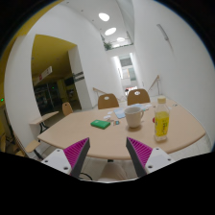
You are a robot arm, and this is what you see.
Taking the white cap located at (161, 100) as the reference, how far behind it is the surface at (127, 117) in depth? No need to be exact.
16 centimeters
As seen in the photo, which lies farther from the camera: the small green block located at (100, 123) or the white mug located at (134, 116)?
the small green block
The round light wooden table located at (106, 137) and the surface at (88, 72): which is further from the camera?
the surface at (88, 72)
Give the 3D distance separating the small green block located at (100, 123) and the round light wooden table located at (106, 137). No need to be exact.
15 centimeters
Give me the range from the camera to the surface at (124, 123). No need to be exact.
49 centimeters
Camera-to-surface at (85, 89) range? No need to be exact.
379 centimeters
